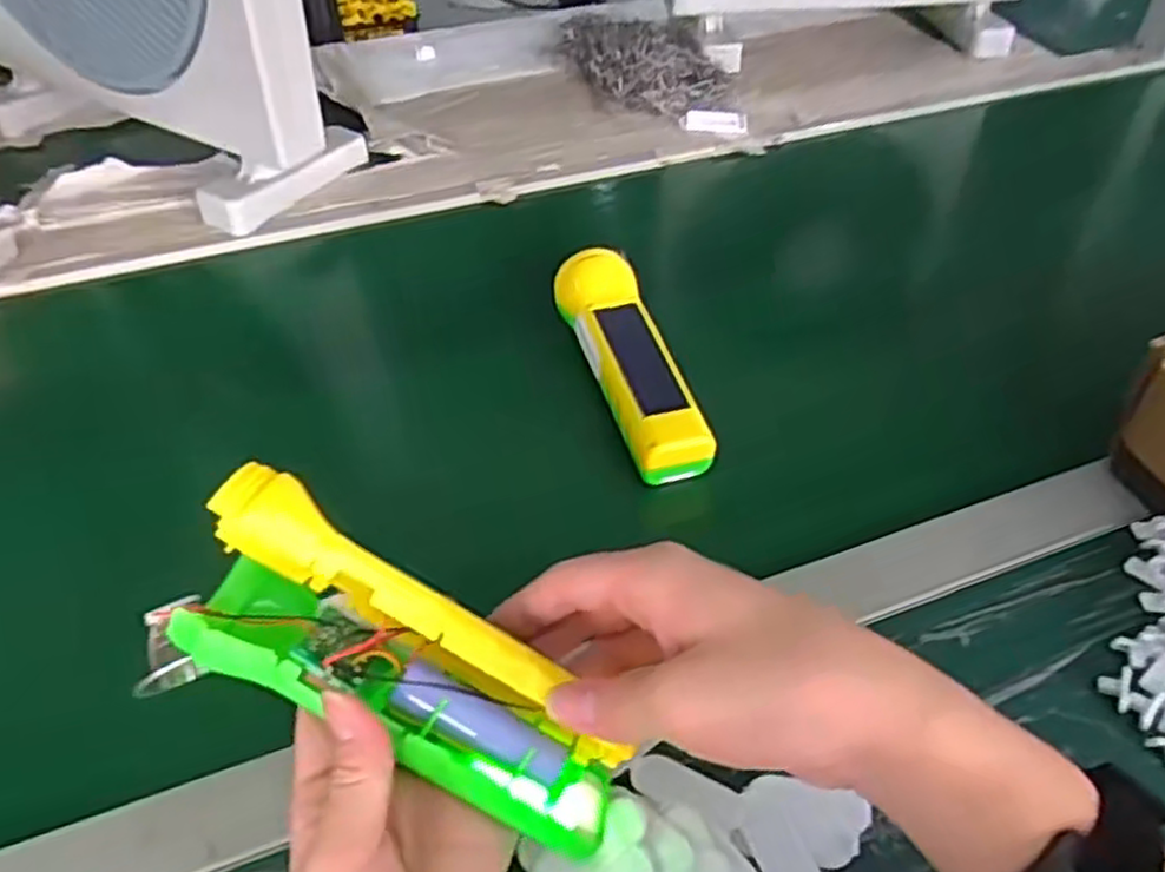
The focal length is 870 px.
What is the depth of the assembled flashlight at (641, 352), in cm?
51.6
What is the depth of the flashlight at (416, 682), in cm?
30.4
